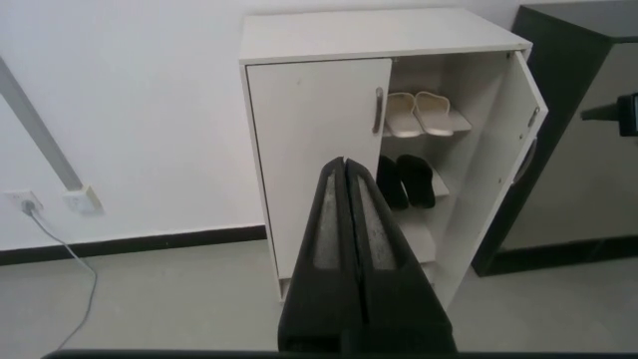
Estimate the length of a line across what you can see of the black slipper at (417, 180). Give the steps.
Actual span ≈ 9.2 cm
Endpoints: (405, 185), (431, 176)
Apparent span = sqrt((431 - 405)^2 + (185 - 176)^2) = 28 px
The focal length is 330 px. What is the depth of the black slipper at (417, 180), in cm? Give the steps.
Distance = focal length * actual span / apparent span = 330 * 9.2 / 28 = 108.4 cm
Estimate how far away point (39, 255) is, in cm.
128.4
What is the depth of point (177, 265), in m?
1.289
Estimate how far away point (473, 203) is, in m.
0.891
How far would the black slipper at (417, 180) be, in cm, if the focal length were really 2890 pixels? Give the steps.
Distance = focal length * actual span / apparent span = 2890 * 9.2 / 28 = 949.6 cm
